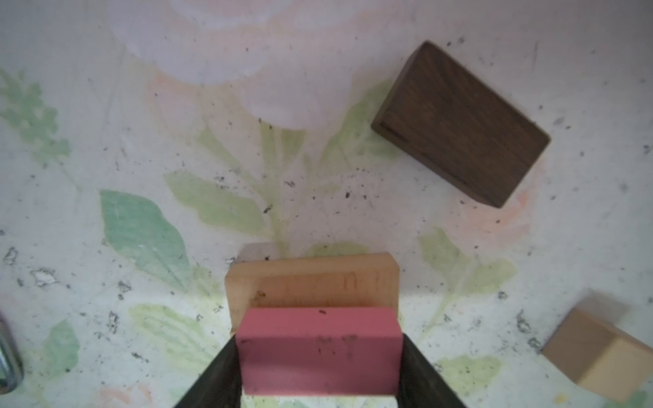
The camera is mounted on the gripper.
Check whether the distance from the camera to pixel x=553, y=92 exceeds 5 centimetres.
1. Yes
2. No
Answer:
1
Work out how much farther pixel x=358, y=251 lies from the camera than pixel x=479, y=189 does. [cm]
Answer:
2.1 centimetres.
How far is pixel x=519, y=322 from where the picture was taken?
1. 6.0 centimetres
2. 8.6 centimetres
3. 12.2 centimetres
4. 4.2 centimetres
Answer:
3
Tell me the distance between the camera and pixel x=289, y=308.
1. 14.7 centimetres
2. 9.7 centimetres
3. 6.4 centimetres
4. 4.2 centimetres
Answer:
2
Distance of pixel x=358, y=251 relative to pixel x=469, y=147?
1. 3.7 centimetres
2. 9.8 centimetres
3. 16.0 centimetres
4. 6.0 centimetres
Answer:
4
